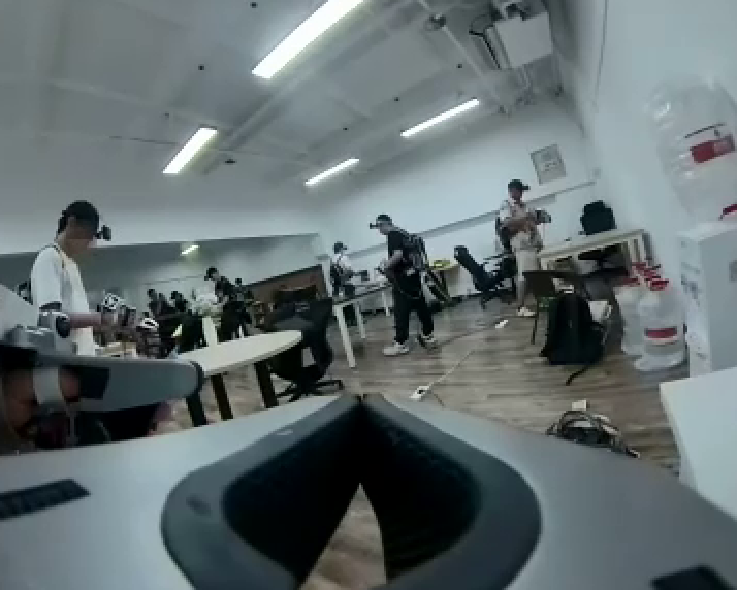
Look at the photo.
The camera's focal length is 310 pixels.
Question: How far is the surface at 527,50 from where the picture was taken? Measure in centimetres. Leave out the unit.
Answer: 242.0

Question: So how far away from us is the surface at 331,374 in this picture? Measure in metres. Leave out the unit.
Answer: 3.334

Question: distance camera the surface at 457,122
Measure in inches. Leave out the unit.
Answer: 179.5

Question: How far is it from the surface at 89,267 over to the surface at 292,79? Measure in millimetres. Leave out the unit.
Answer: 4970

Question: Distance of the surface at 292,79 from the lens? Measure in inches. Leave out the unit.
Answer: 126.0

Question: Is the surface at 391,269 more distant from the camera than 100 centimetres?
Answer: yep

